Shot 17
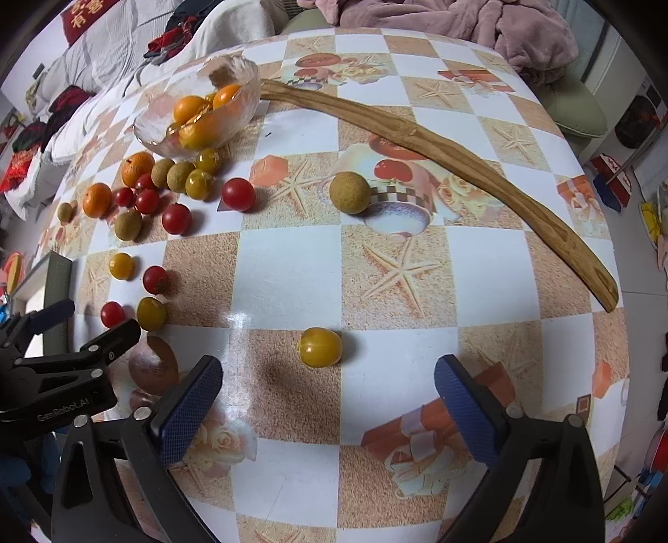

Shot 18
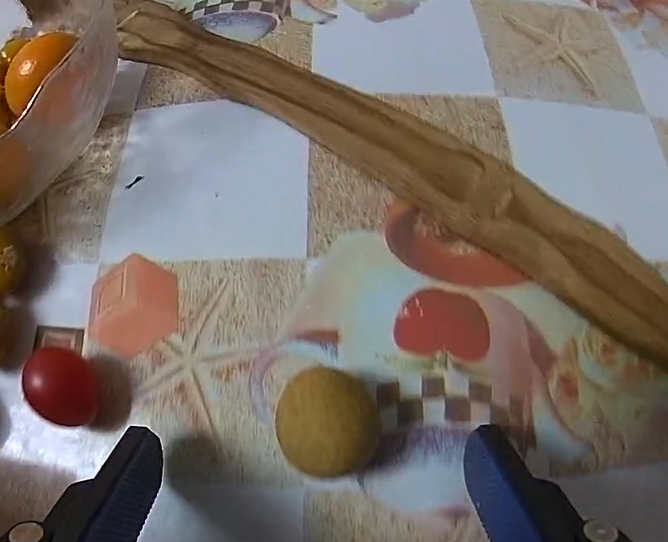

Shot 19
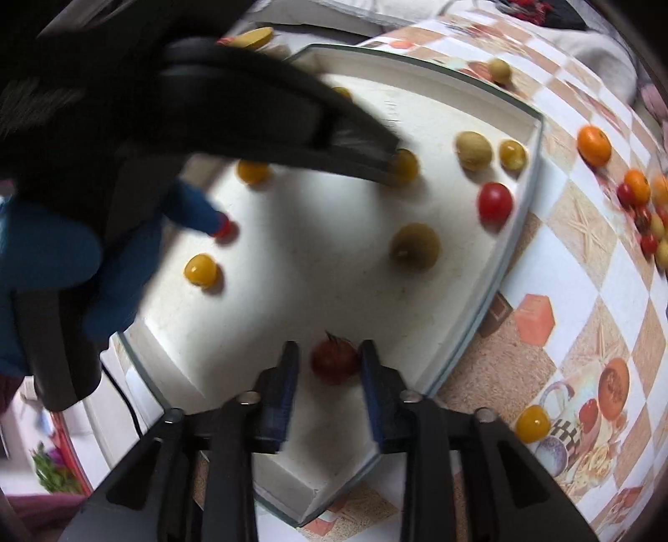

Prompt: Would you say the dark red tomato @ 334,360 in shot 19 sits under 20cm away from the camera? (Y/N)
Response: Y

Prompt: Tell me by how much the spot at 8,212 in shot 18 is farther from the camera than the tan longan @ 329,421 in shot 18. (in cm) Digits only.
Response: 2.8

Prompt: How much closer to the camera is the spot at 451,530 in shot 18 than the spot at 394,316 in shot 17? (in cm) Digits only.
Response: 2.5

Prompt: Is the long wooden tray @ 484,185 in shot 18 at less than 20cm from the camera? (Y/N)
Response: Y

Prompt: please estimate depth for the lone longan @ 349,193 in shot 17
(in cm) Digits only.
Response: 14.0

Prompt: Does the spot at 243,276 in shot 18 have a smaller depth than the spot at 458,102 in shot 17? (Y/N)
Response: Y

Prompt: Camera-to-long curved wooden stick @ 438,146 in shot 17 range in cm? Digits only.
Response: 15.5

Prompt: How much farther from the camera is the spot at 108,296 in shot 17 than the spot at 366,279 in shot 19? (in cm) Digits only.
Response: 2.7

